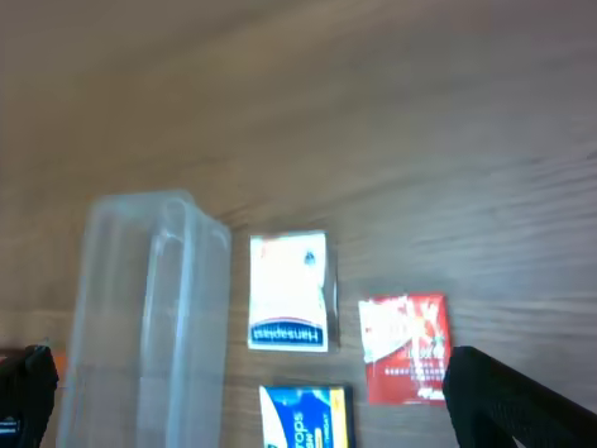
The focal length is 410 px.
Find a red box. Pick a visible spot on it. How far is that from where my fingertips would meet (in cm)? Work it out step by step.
Where the fingertips would meet: pixel (243, 369), depth ≈ 9.5 cm
Red box: pixel (404, 320), depth ≈ 35.0 cm
Ahead = object depth - fingertip depth = 35.0 - 9.5 = 25.5 cm
Right of the fingertips ≈ 13.7 cm
Down from the fingertips ≈ 5.3 cm
Distance = √(ahead² + right² + down²) = √(25.5² + 13.7² + 5.3²) = 29.4 cm
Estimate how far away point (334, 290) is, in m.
0.41
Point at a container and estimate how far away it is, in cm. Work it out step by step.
Location: (142, 399)
Opposite edges: (75, 315), (226, 326)
Size in the image = √((226 - 75)² + (326 - 315)²) = 151 px
Actual size ≈ 16.3 cm
Depth = focal length × actual size / size in the image = 410 × 16.3 / 151 = 44.3 cm
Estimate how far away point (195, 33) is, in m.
0.59
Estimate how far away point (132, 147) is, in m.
0.60
